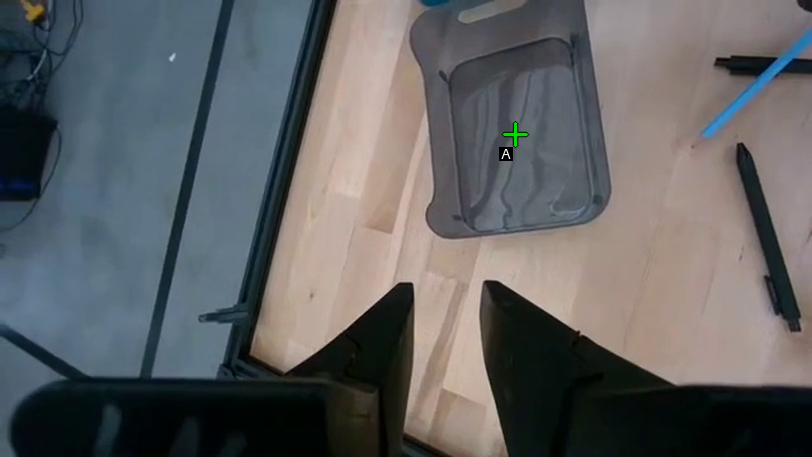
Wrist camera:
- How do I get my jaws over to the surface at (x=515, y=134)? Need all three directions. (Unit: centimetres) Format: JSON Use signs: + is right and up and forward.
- {"right_cm": 9.0, "up_cm": 1.0, "forward_cm": 30.6}
